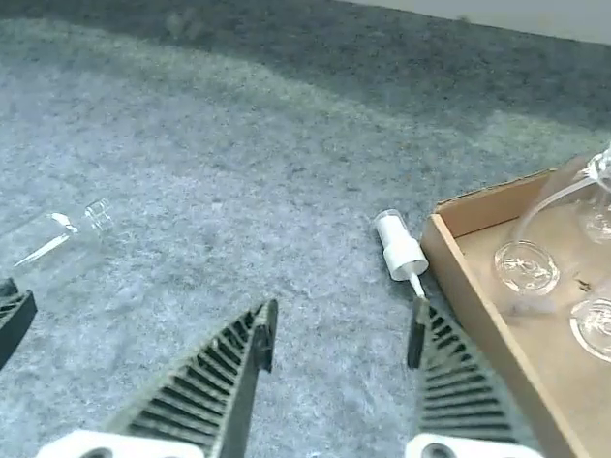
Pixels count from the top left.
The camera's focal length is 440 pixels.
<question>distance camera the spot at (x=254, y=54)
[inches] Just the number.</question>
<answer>14.7</answer>
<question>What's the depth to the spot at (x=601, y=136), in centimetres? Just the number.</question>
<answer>31.6</answer>
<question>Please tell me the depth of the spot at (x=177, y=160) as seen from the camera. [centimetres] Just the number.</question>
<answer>31.6</answer>
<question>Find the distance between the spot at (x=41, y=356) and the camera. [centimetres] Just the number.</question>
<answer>24.5</answer>
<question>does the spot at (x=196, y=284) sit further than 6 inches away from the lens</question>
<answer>Yep</answer>
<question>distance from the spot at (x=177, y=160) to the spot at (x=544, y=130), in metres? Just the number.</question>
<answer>0.270</answer>
